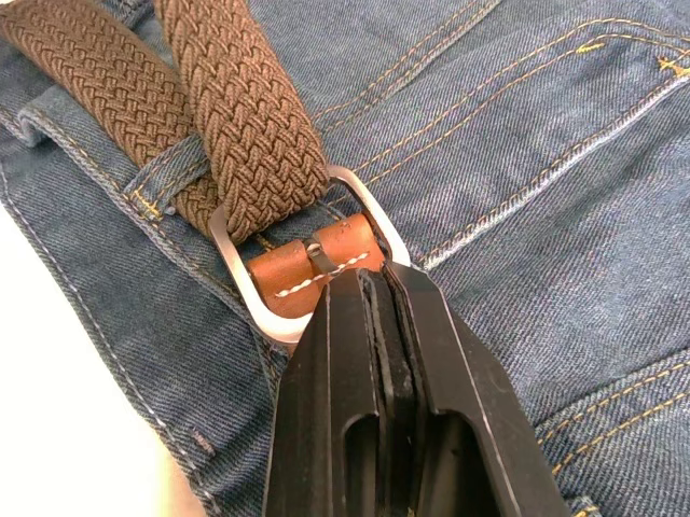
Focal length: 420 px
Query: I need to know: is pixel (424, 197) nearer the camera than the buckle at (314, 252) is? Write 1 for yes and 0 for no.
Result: 0
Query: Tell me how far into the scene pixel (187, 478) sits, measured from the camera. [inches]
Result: 4.1 inches
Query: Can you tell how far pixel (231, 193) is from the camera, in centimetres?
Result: 11.4 centimetres
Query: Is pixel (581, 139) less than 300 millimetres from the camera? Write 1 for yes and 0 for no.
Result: 1
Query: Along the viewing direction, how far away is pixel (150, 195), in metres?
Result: 0.129 metres
